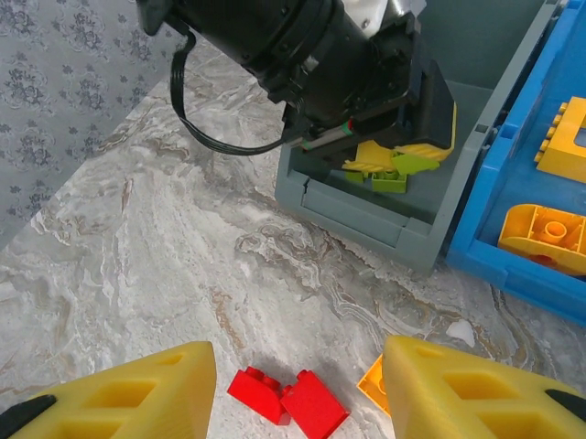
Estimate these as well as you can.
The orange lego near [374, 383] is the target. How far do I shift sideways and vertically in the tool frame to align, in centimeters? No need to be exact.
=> 6 centimeters to the right, then 15 centimeters down
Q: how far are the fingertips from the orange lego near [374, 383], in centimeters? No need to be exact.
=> about 20 centimeters
